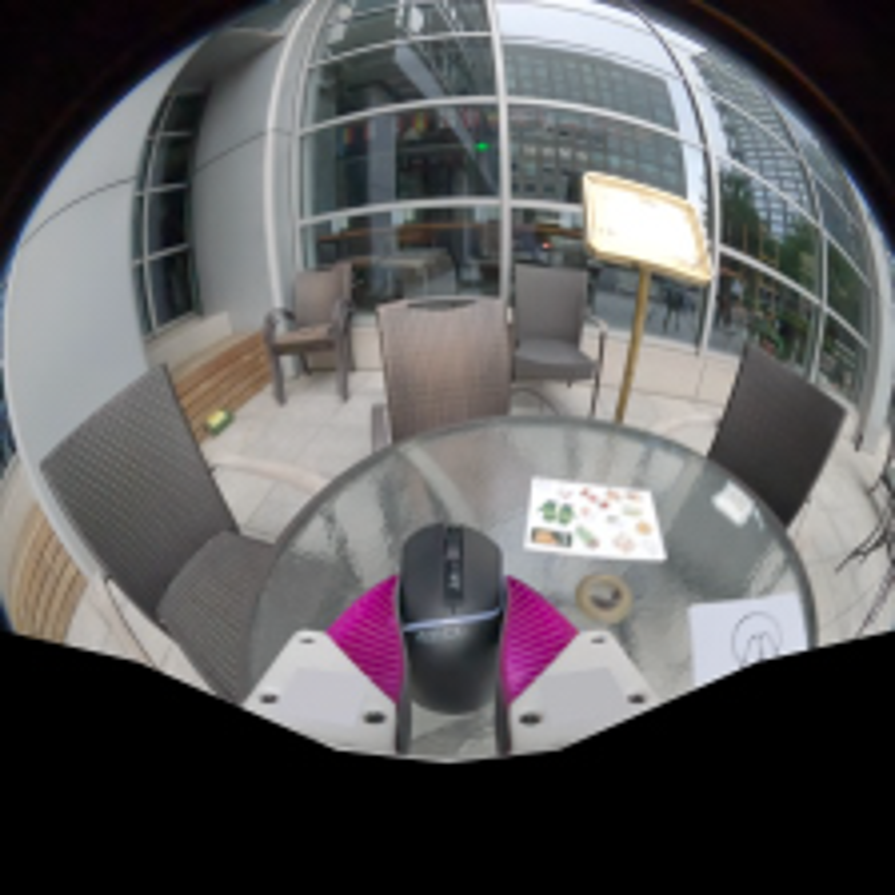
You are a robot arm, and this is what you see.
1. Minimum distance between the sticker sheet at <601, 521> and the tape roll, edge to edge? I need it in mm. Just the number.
42
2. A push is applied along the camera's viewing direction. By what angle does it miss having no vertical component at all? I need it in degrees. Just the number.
35
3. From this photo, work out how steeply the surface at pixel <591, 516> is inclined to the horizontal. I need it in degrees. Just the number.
1
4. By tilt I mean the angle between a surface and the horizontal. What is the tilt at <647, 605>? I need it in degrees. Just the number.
0
